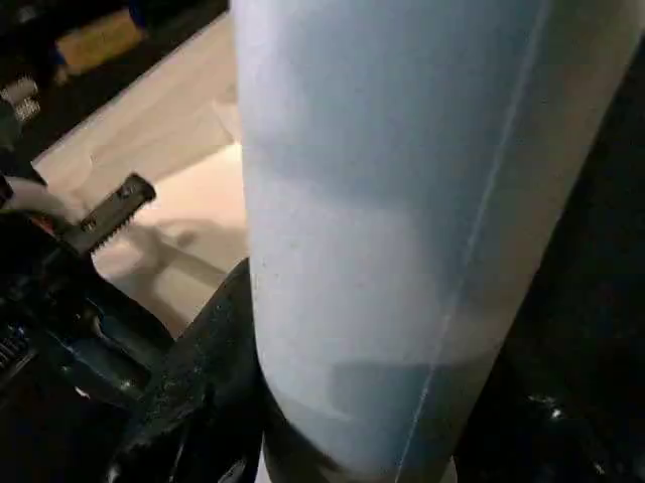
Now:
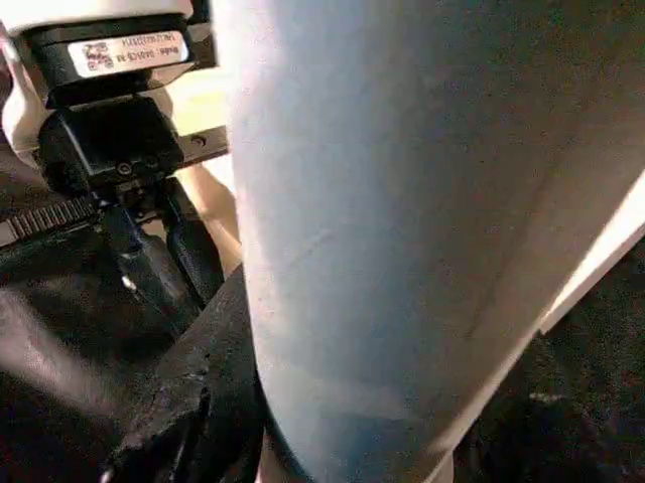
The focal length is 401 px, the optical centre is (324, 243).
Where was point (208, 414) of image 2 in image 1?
on the gripper
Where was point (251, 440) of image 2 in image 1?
on the gripper
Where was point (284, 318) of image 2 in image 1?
moved
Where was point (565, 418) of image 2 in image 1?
on the gripper
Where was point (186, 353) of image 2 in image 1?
on the gripper
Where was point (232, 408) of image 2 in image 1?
on the gripper
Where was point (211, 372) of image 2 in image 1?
on the gripper
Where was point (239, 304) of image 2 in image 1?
on the gripper
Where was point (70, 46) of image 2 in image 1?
out of view
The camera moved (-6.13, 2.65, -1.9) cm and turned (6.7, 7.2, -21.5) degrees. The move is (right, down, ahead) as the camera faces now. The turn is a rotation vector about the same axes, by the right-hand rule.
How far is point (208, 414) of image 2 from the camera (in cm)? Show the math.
In image 1: it moves with the camera, so can't triangulate
Depth: about 6.2 cm
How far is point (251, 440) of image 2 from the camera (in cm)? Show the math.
In image 1: it moves with the camera, so can't triangulate
Depth: about 6.7 cm
